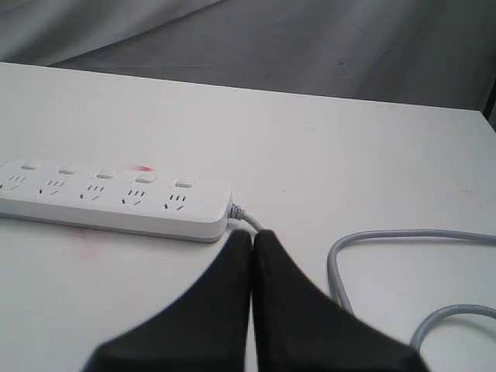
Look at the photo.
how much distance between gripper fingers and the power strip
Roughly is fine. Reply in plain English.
From the fingertips, the distance to the power strip comes to 29 centimeters.
